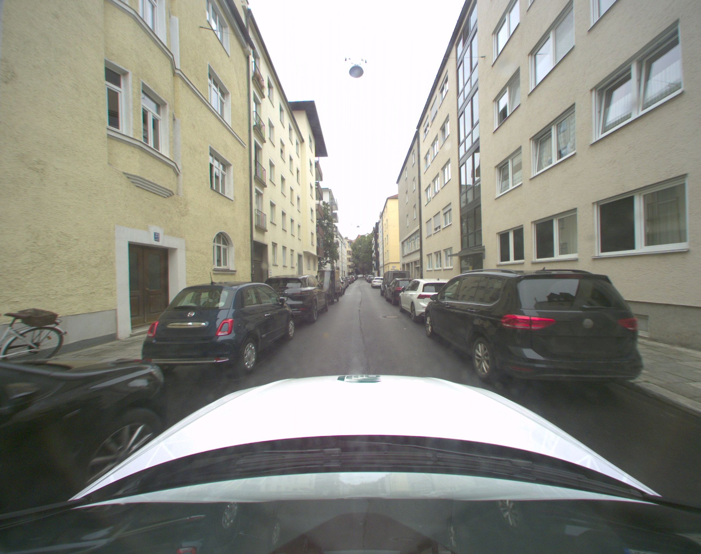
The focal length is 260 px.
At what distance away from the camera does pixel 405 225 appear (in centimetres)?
3284

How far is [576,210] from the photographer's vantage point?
7.04 meters

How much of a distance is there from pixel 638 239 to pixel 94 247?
1167cm

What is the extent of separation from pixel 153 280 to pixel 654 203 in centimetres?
1324

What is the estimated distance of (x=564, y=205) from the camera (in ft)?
24.1

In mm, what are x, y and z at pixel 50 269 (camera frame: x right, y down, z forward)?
(-5681, -102, 4887)

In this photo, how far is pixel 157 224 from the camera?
24.8ft

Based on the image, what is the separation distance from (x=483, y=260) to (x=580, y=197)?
17.9 ft

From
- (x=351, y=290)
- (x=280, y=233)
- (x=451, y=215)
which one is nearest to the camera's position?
(x=451, y=215)

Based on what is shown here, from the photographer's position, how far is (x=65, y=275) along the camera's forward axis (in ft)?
16.8

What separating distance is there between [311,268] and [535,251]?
2579cm

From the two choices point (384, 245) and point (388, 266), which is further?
point (384, 245)

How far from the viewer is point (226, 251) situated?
1199 cm

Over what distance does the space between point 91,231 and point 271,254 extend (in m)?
11.7

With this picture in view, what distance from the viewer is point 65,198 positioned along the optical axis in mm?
5189

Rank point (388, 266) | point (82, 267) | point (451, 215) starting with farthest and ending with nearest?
point (388, 266)
point (451, 215)
point (82, 267)

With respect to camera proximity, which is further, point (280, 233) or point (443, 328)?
point (280, 233)

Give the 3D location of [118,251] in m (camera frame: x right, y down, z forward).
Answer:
(-5.66, -0.56, 6.26)

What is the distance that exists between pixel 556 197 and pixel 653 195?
2185 mm

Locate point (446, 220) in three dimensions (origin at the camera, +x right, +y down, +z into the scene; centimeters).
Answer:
(628, -373, 1803)

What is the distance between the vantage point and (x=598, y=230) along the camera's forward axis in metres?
6.43

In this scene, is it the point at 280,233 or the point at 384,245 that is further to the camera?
the point at 384,245

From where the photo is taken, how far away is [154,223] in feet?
24.4
